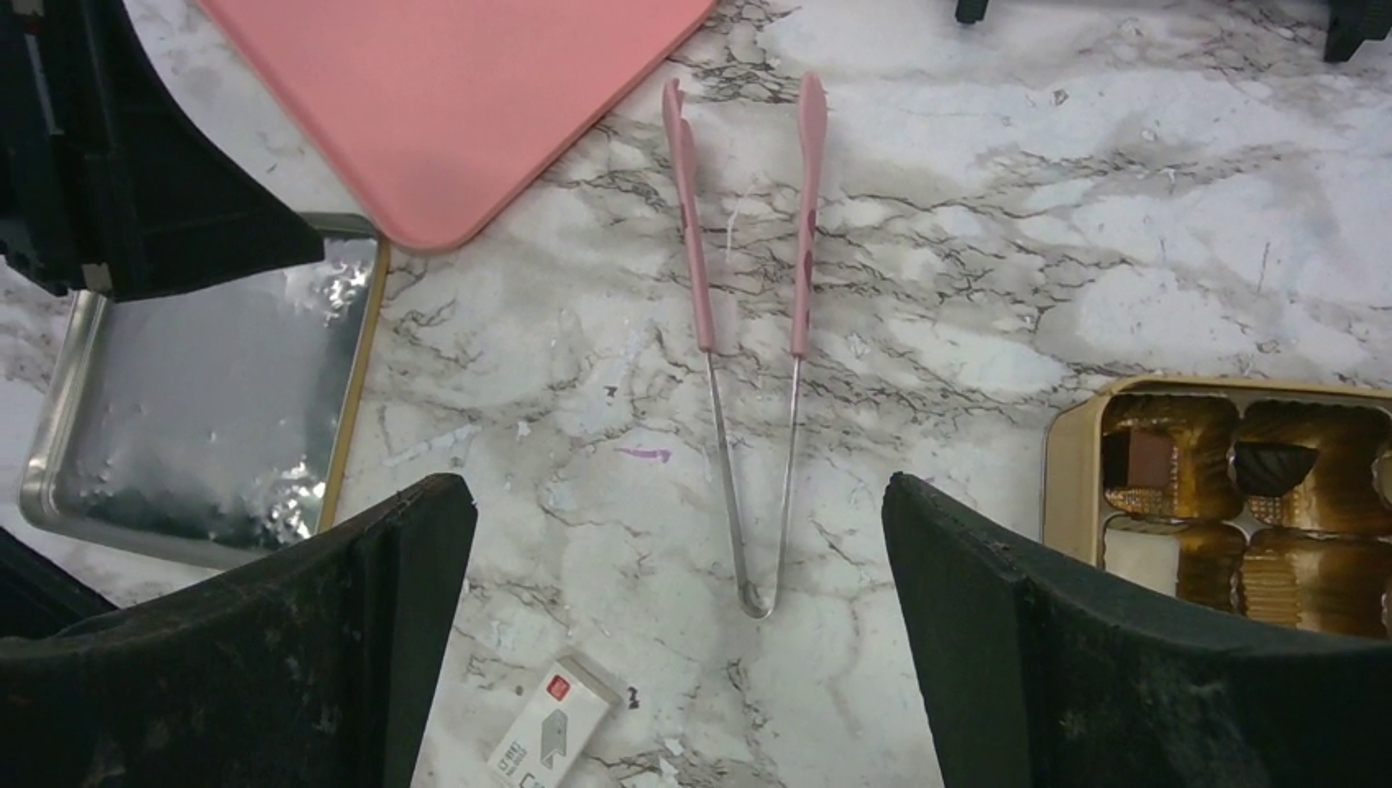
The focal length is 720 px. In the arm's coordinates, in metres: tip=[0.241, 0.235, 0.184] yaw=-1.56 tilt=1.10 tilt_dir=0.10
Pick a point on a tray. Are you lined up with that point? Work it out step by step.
Tray: pixel (201, 406)
Going straight down, the gripper lands at: (763, 522)
Gap right in the image ≈ -0.294 m
Gap up in the image ≈ 0.065 m
Image right, in the arm's axes = (cos(yaw), sin(yaw)) = (cos(-1.56), sin(-1.56)) = (0.011, -1.000)
Image up, in the arm's axes = (-sin(yaw), cos(yaw)) = (1.000, 0.011)
Move = gap right · image right + gap up · image up = -0.294 · (0.011, -1.000) + 0.065 · (1.000, 0.011) = (0.062, 0.295) m
New position = tip + move = (0.241, 0.235) + (0.062, 0.295) = (0.303, 0.530) m
Length of the move = √(0.062² + 0.295²) = 0.301 m
Lined up (within 0.02 m)? 0.301 ≥ 0.02, so no
